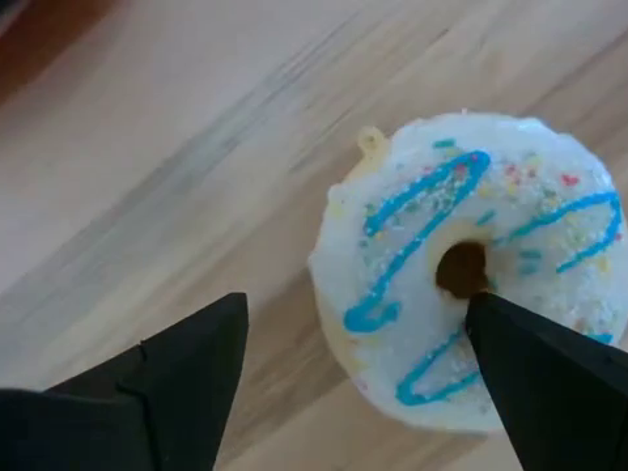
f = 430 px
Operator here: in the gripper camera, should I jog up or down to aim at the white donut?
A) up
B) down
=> A
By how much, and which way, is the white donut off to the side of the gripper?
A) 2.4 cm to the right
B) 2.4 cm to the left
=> A
